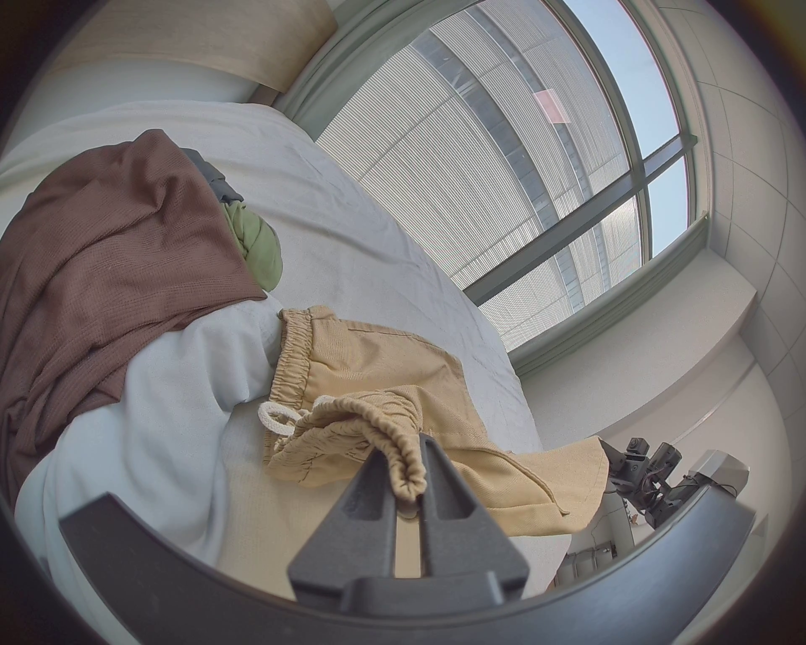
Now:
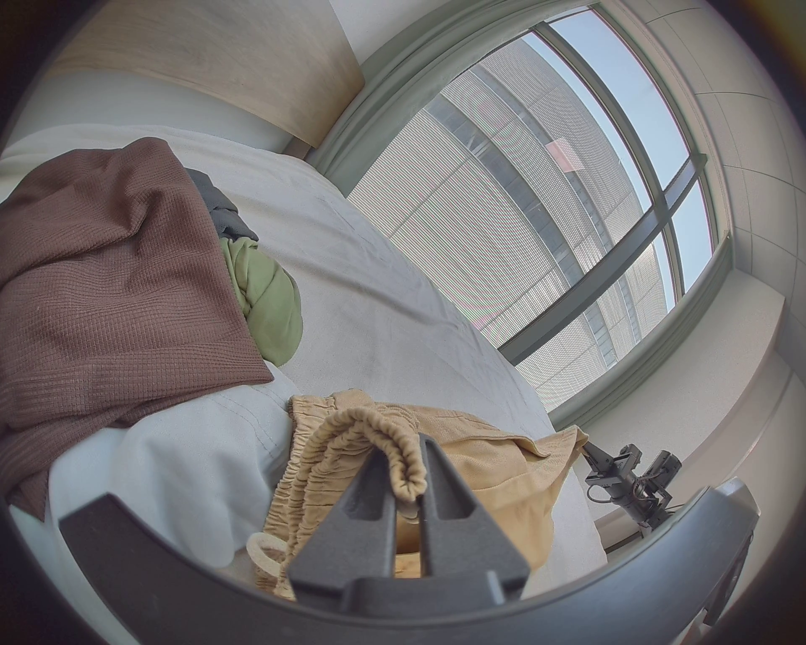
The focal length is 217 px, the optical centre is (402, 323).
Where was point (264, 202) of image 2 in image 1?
[239, 161]
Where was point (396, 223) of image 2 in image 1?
[369, 162]
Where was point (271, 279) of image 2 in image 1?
[259, 231]
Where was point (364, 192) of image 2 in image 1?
[335, 133]
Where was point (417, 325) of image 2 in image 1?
[378, 263]
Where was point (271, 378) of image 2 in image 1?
[266, 296]
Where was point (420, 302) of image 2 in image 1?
[384, 244]
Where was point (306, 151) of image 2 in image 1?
[274, 96]
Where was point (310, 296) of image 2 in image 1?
[286, 241]
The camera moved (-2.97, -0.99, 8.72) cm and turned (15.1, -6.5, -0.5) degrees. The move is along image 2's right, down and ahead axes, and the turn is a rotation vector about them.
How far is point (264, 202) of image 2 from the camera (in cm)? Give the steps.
Same point in image 1: (239, 161)
Lens distortion: too large to triangulate
Estimated depth ≈ 31.7 cm
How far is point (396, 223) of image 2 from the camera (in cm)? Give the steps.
Same point in image 1: (369, 162)
Lens distortion: too large to triangulate
Estimated depth ≈ 105.3 cm
